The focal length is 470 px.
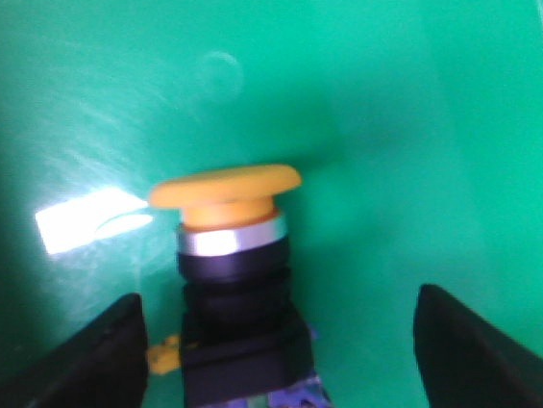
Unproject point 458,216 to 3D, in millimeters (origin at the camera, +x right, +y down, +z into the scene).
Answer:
(62, 4, 155)

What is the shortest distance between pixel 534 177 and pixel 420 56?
0.185 ft

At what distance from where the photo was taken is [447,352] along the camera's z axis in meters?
0.097

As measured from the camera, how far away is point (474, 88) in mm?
155

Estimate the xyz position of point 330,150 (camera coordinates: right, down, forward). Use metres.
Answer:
(0.018, -0.017, 0.148)

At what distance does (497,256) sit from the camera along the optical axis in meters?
0.158

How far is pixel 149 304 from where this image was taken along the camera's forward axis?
0.457ft

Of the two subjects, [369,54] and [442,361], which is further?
[369,54]

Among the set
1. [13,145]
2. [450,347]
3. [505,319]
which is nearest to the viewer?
[450,347]

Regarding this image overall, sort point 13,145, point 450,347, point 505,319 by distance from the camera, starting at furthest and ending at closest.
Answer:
point 505,319
point 13,145
point 450,347

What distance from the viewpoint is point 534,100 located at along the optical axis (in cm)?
15.8

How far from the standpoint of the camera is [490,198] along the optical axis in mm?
157

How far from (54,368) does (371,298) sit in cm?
9.8

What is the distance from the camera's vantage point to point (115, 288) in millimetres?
138

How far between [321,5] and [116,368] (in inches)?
4.62

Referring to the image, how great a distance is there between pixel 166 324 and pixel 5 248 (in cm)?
4.9

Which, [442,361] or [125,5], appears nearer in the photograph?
[442,361]

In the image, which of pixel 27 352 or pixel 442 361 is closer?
pixel 442 361

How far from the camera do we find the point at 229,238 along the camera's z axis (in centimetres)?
11.2

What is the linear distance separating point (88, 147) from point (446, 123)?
11.1cm

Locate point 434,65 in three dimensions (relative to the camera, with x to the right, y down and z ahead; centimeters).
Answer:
(5.3, -4.5, 15.3)

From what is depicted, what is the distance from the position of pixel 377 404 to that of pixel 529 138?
0.101m

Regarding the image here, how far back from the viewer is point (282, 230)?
0.391ft
